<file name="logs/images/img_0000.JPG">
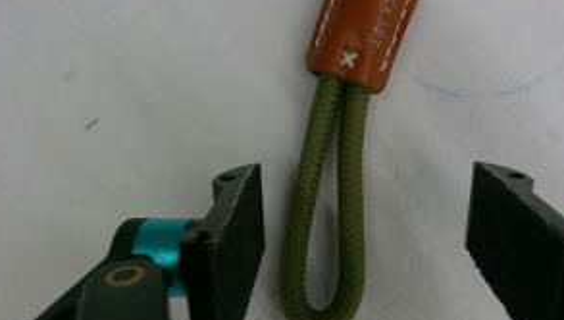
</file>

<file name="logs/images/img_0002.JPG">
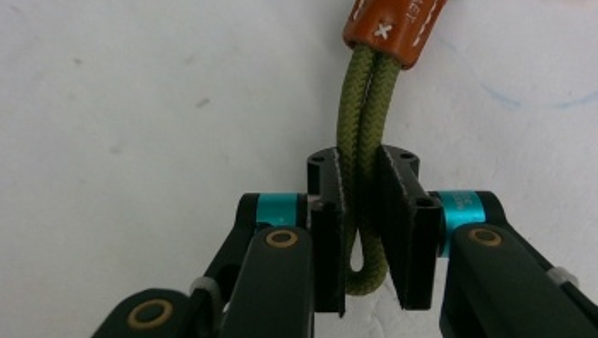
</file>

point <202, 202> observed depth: 12.4 cm
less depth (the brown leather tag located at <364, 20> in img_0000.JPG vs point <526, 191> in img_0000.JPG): point <526, 191> in img_0000.JPG
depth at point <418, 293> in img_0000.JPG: 11.4 cm
